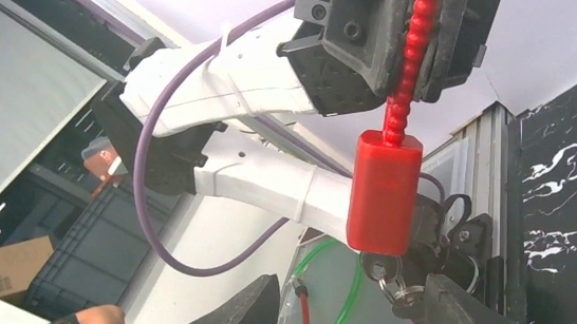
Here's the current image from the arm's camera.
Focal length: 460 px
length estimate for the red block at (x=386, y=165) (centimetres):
3
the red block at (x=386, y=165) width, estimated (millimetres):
17
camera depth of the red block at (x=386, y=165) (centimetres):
12
